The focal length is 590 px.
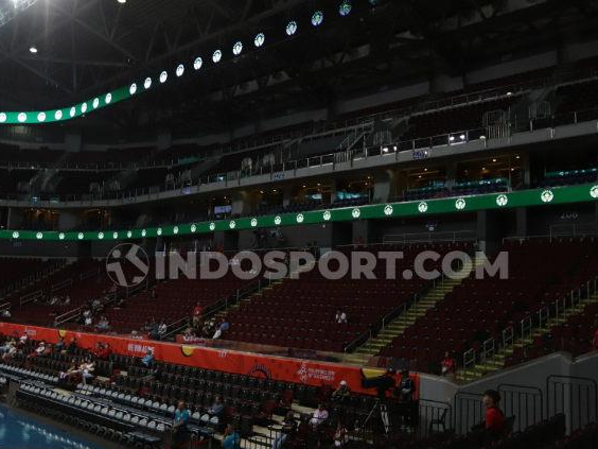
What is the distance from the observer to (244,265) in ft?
100

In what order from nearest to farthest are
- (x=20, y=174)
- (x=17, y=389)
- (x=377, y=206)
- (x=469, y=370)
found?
(x=469, y=370) → (x=17, y=389) → (x=377, y=206) → (x=20, y=174)

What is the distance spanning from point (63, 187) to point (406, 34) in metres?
27.9

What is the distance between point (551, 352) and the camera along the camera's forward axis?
1230 centimetres

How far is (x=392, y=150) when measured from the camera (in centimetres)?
2731

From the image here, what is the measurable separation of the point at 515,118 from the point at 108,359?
19.8m

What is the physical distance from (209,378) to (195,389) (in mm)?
1330

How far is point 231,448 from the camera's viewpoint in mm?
12367

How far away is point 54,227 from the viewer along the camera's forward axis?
147 ft

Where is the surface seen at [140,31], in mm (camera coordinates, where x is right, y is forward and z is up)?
(-9490, 35343, 11554)

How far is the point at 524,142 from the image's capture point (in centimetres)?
2317

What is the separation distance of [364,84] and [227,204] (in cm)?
1203

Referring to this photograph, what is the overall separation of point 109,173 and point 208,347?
30.1m

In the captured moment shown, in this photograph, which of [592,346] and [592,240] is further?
[592,240]

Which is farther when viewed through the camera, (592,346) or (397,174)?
(397,174)

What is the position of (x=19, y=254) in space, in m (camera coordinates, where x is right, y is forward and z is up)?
(-20.94, 44.25, -2.22)

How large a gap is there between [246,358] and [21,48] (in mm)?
27217

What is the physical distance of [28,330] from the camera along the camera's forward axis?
27.5 metres

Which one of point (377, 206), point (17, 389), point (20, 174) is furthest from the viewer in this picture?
point (20, 174)

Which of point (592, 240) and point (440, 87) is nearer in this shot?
point (592, 240)

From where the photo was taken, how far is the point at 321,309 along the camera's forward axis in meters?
22.2

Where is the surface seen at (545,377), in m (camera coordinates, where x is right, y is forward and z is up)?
(5.03, 12.05, -3.12)

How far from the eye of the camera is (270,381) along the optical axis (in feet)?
56.1
